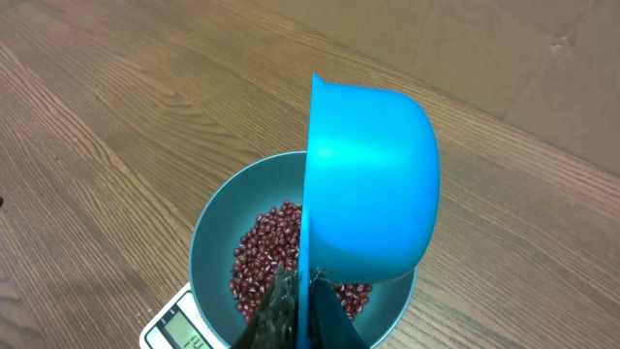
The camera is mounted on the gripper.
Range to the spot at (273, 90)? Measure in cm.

47.3

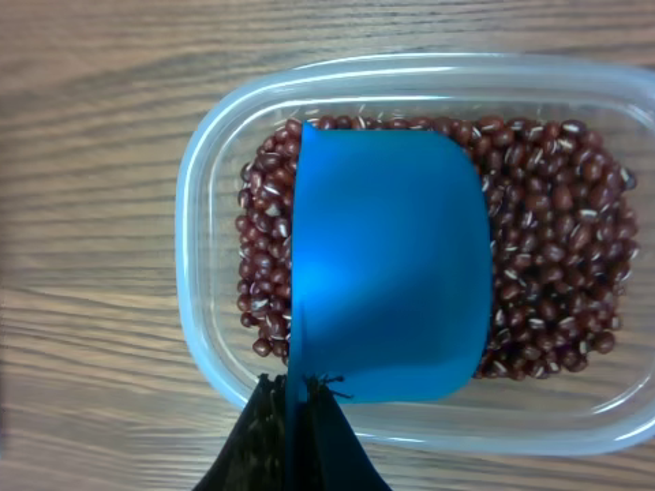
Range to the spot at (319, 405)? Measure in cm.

7.9

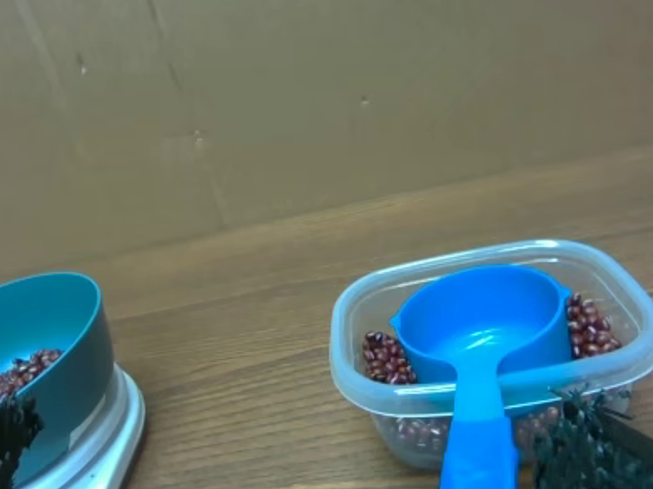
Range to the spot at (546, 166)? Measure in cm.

59.7

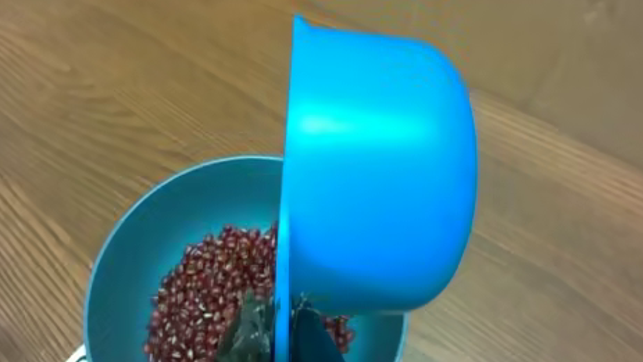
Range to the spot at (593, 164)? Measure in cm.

43.5

